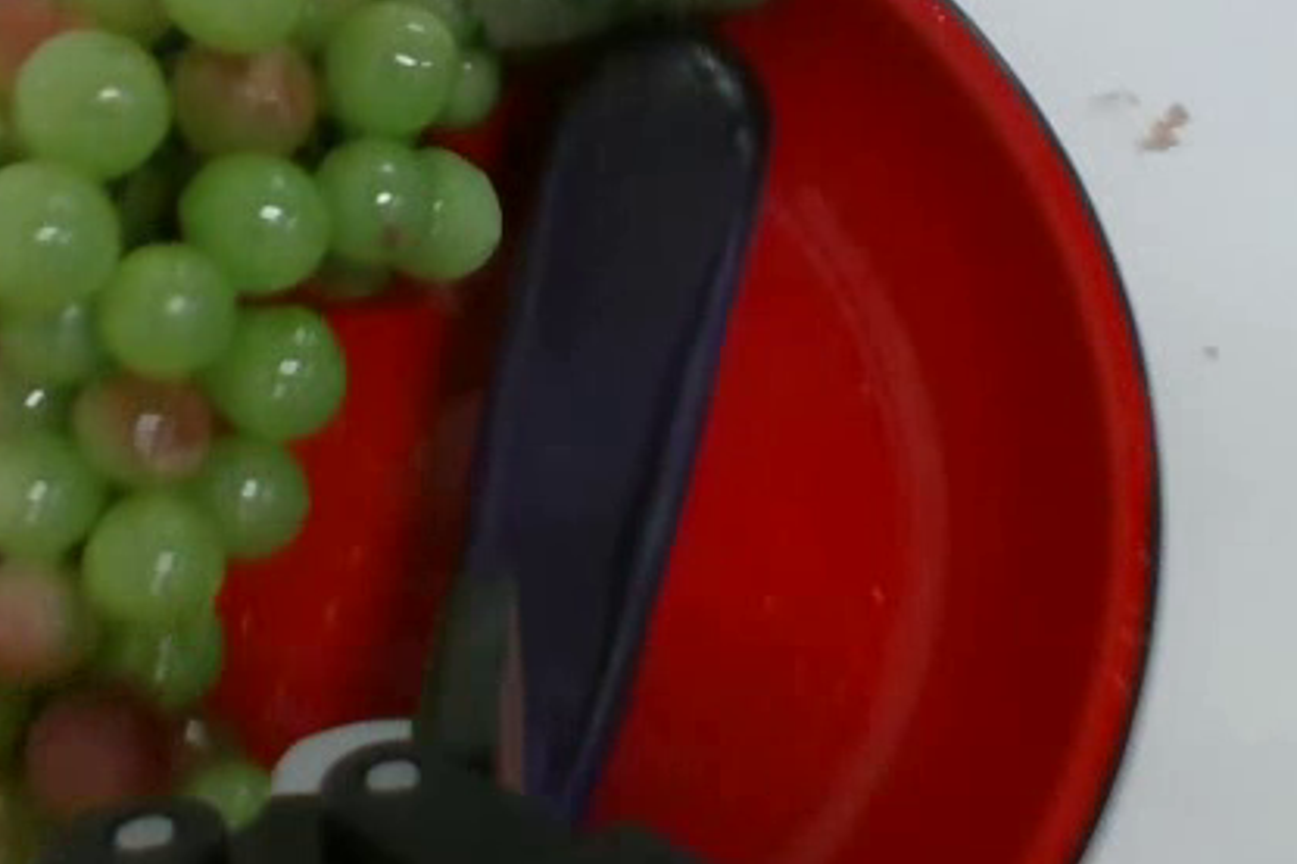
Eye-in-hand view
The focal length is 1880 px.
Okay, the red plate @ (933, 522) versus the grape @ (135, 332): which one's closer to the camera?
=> The grape.
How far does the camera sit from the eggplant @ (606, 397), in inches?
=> Around 11.6 inches.
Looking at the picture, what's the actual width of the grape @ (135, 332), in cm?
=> Around 1.8 centimetres.
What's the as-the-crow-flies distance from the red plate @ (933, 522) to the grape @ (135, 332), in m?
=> Around 0.141 metres.
